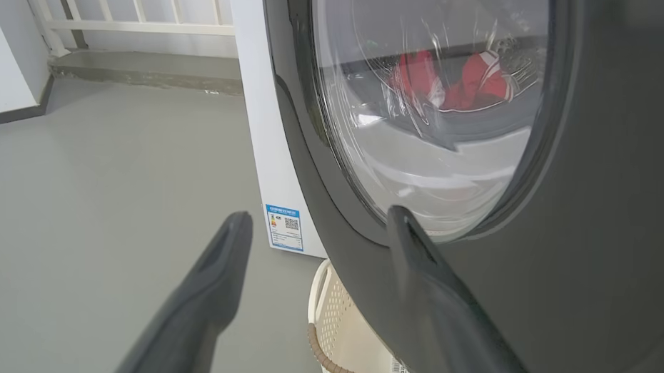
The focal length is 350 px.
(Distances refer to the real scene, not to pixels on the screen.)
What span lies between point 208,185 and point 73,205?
0.319m

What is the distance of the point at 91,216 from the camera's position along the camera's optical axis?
0.794 meters

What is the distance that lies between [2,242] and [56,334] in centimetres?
32.8

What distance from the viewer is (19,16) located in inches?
42.74

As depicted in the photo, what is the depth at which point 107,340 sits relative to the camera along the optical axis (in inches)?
22.23

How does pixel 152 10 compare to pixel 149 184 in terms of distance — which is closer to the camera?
pixel 149 184

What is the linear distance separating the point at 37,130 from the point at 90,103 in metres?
0.213

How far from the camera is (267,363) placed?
1.789ft

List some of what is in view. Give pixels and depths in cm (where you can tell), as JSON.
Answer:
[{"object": "blue label", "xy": [285, 228], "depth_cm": 65.5}, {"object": "door", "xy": [644, 157]}, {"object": "grey floor", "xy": [53, 228], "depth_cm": 76.4}, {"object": "clothes", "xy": [478, 84]}]

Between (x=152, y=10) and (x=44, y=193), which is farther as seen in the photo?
(x=152, y=10)

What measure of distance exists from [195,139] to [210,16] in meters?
0.440

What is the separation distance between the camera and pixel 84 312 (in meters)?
0.604

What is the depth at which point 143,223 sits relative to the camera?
0.776m

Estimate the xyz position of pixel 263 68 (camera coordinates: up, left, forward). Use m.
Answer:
(0.162, 0.095, 0.469)

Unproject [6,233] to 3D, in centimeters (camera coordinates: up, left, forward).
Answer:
(-10.6, 72.2, 75.2)

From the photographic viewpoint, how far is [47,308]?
0.609 meters

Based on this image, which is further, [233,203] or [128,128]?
[128,128]

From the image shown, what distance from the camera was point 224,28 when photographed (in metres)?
1.119
